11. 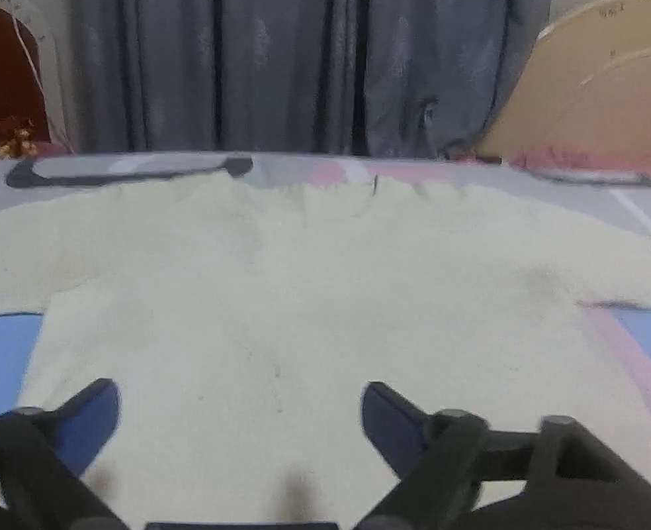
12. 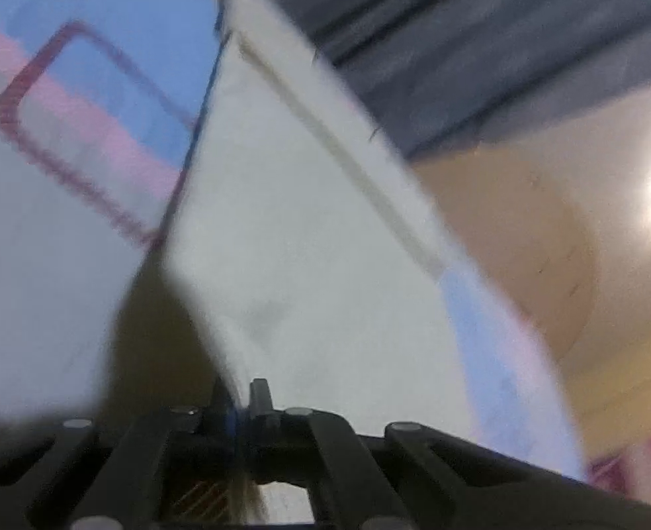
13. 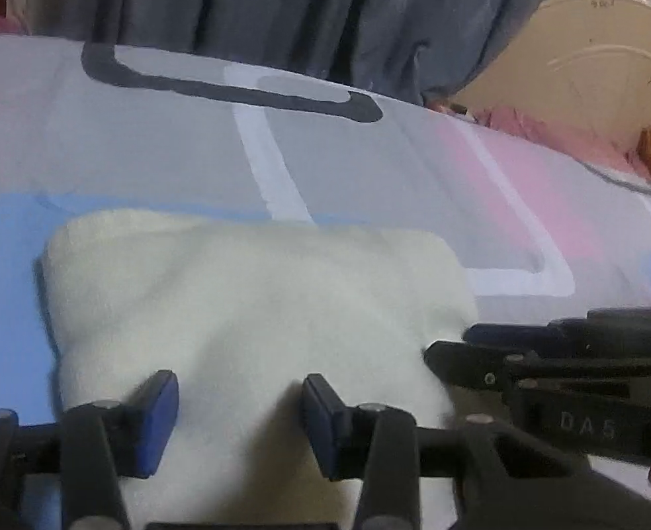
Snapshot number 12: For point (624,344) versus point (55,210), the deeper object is point (624,344).
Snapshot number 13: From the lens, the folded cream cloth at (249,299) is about 16.8 centimetres away.
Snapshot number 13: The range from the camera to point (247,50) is 118.4 centimetres.
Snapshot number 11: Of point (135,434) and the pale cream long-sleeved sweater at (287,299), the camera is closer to point (135,434).
